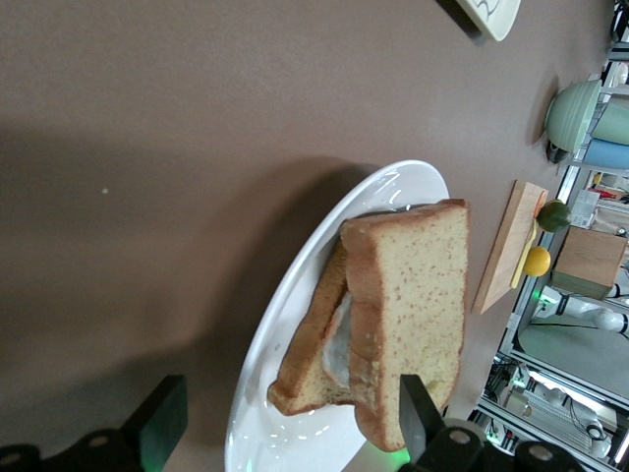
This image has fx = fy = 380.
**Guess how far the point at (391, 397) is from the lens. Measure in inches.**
7.8 inches

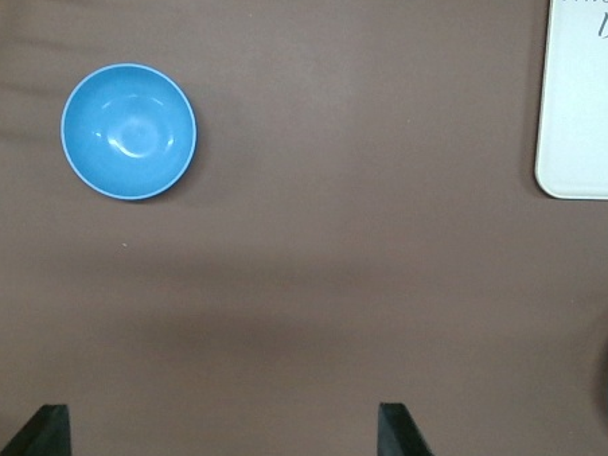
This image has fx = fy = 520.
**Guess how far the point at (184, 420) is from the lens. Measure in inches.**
23.8 inches

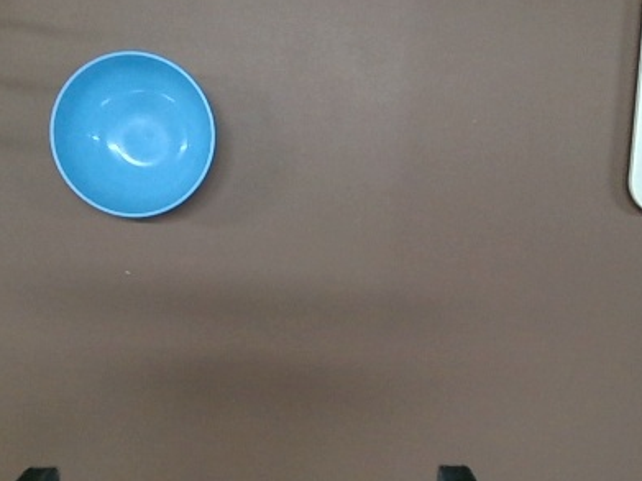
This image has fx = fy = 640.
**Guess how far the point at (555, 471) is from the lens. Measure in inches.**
24.8 inches

